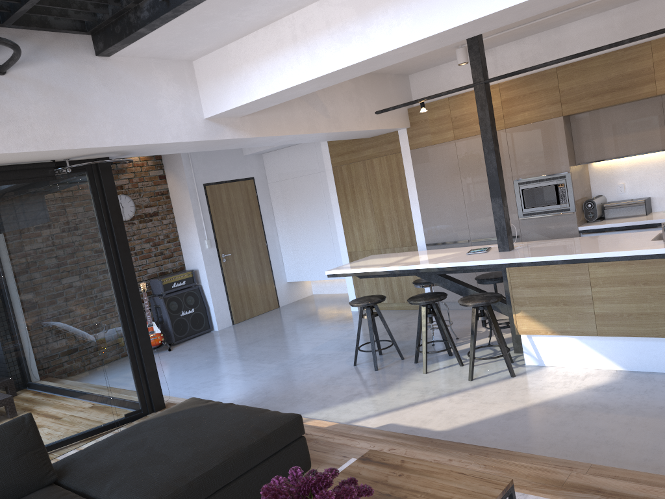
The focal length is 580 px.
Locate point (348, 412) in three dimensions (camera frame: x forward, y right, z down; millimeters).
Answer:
(4405, 122, 1182)

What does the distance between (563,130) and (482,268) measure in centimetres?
204

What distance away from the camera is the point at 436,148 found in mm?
6675

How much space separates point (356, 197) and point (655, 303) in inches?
167

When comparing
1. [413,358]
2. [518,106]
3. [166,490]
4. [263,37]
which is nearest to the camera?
[166,490]

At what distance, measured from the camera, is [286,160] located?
895 cm

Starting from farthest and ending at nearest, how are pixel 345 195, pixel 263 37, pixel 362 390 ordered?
pixel 345 195, pixel 362 390, pixel 263 37

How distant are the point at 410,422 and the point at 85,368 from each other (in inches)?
97.2

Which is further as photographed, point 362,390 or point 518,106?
point 518,106

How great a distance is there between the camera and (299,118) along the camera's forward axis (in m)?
5.39

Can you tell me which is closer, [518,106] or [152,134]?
[152,134]

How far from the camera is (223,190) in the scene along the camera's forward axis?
860 cm

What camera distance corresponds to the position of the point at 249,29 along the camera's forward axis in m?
3.96

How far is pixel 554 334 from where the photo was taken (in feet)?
14.5

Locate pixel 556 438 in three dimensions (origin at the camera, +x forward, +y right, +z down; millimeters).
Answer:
(3425, 1334, 1069)

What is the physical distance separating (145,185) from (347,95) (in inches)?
143

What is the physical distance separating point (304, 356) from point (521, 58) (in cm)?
388

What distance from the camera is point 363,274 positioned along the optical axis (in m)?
5.49

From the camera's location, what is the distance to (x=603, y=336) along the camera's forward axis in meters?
4.19

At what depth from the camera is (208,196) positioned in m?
8.39

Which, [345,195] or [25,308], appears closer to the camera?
[25,308]

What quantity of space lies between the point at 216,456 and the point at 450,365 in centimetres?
282

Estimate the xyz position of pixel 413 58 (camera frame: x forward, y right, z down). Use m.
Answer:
(5.97, 0.84, -2.07)
